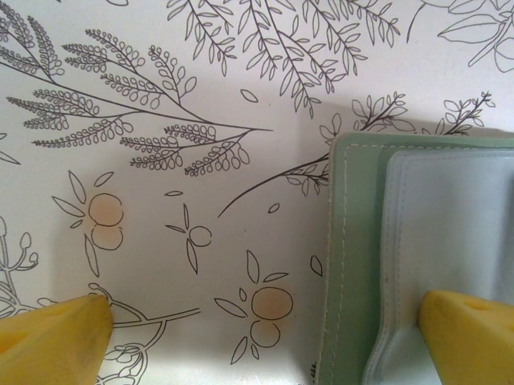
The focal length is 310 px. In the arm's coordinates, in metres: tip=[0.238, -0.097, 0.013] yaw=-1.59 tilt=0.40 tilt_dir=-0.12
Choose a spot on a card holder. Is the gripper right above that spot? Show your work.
Card holder: at (353, 265)
Going straight down, the gripper lands at: (265, 303)
Offset right in the picture ≈ 0.026 m
Offset up in the picture ≈ 0.014 m
Picture right, in the arm's axes = (cos(yaw), sin(yaw)) = (cos(-1.59), sin(-1.59)) = (-0.019, -1.000)
Picture up, in the arm's axes = (-sin(yaw), cos(yaw)) = (1.000, -0.019)
Move = offset right · picture right + offset up · picture up = 0.026 · (-0.019, -1.000) + 0.014 · (1.000, -0.019) = (0.014, -0.026) m
Target = tip + move = (0.238, -0.097) + (0.014, -0.026) = (0.252, -0.123) m
Distance to move = √(0.014² + (-0.026)²) = 0.030 m
Lined up (within 0.02 m)? 0.030 ≥ 0.02, so no
